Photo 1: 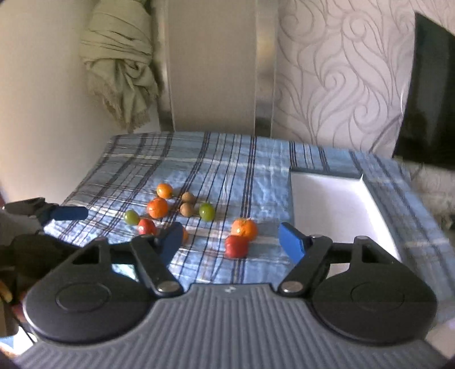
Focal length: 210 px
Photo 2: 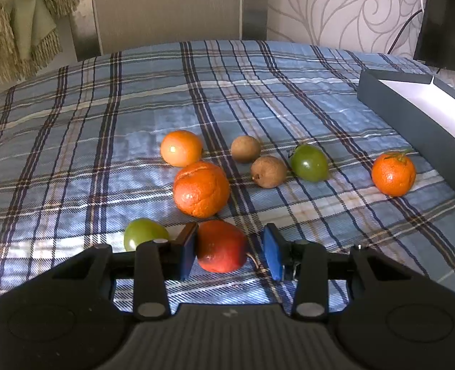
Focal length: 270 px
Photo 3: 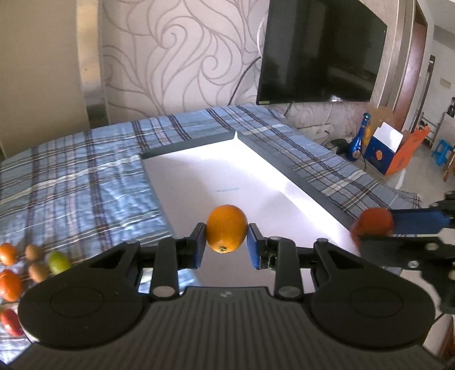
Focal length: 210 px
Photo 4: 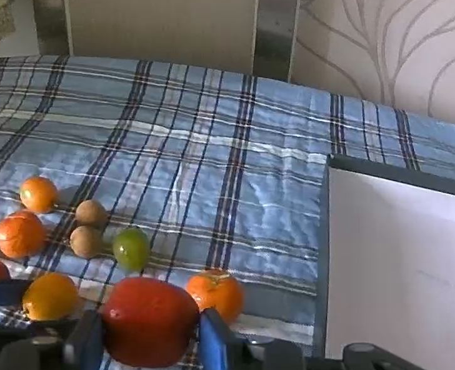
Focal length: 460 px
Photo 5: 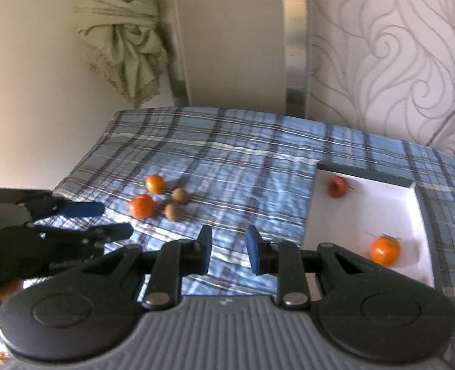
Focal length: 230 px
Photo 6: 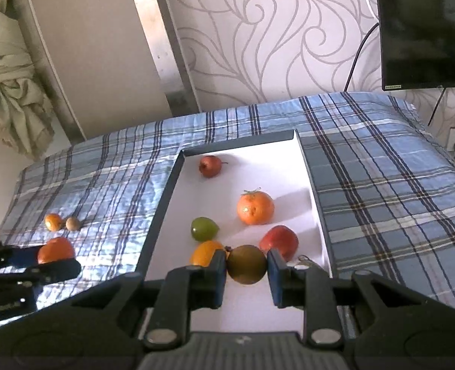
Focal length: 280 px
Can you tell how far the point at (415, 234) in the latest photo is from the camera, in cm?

The distance from the camera to the point at (415, 234) in the latest photo is 24 centimeters.

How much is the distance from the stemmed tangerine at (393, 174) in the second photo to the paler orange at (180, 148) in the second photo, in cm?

Between the stemmed tangerine at (393, 174) in the second photo and the paler orange at (180, 148) in the second photo, the distance is 17 centimeters.

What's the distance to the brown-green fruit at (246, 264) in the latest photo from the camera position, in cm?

Judging by eye, the brown-green fruit at (246, 264) in the latest photo is 13 centimeters from the camera.

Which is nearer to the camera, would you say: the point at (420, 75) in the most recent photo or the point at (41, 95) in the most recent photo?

Comparing how far the point at (420, 75) in the most recent photo and the point at (41, 95) in the most recent photo are from the camera, the nearer is the point at (420, 75) in the most recent photo.

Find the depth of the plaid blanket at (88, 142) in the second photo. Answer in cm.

The camera is separated from the plaid blanket at (88, 142) in the second photo by 25 centimeters.

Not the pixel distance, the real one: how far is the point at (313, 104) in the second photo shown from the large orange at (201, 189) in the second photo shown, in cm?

Measured in 3D, the distance from the point at (313, 104) in the second photo shown to the large orange at (201, 189) in the second photo shown is 20 centimeters.

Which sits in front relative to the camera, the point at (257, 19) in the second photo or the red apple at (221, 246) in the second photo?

Looking at the point at (257, 19) in the second photo and the red apple at (221, 246) in the second photo, what sits nearer the lens is the red apple at (221, 246) in the second photo.

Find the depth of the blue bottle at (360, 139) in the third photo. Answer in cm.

From where the picture was taken, the blue bottle at (360, 139) in the third photo is about 108 centimeters away.

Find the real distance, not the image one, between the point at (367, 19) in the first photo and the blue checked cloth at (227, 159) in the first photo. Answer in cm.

The blue checked cloth at (227, 159) in the first photo lies at a distance from the point at (367, 19) in the first photo of about 66 centimeters.

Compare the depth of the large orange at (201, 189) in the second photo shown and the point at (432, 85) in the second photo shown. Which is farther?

Comparing how far the large orange at (201, 189) in the second photo shown and the point at (432, 85) in the second photo shown are from the camera, the farther is the point at (432, 85) in the second photo shown.

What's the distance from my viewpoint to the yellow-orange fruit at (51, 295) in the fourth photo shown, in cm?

The photo places the yellow-orange fruit at (51, 295) in the fourth photo shown at a depth of 28 centimeters.

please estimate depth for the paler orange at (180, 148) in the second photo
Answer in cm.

The z-distance from the camera to the paler orange at (180, 148) in the second photo is 21 centimeters.

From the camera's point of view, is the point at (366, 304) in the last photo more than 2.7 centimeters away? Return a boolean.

true

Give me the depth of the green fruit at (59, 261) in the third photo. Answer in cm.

The green fruit at (59, 261) in the third photo is at a depth of 16 centimeters.

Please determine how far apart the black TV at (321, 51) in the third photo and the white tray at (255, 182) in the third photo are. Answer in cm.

The black TV at (321, 51) in the third photo and the white tray at (255, 182) in the third photo are 67 centimeters apart.

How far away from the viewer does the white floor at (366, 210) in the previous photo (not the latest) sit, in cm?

The distance from the camera to the white floor at (366, 210) in the previous photo (not the latest) is 30 centimeters.

